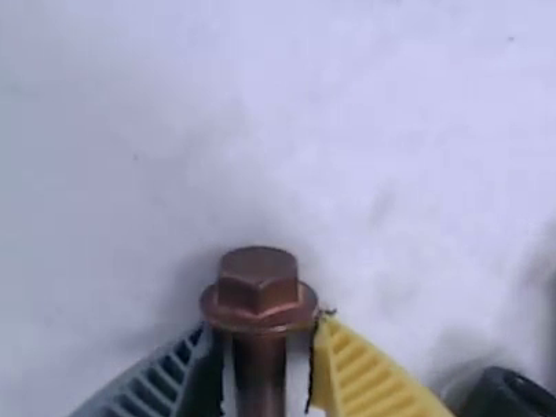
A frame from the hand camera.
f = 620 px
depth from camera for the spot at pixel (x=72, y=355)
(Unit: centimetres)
12.8
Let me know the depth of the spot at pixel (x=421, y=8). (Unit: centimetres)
11.6
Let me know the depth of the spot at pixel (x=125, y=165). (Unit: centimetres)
12.0
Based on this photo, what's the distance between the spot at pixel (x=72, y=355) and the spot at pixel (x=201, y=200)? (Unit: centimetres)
4.3
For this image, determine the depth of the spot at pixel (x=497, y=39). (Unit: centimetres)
11.8
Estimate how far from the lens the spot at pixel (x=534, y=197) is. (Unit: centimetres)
12.6
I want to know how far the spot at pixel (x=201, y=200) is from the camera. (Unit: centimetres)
12.3
